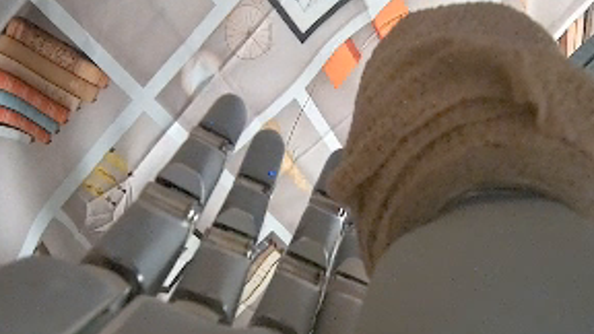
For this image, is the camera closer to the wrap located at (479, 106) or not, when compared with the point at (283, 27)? Yes
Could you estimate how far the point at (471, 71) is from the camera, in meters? 0.084 m.
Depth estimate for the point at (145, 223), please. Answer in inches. I'd estimate 4.5 in.
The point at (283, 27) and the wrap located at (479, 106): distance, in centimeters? They're about 59.6 cm apart.
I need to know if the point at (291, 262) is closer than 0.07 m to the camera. No
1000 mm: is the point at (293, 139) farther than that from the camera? No
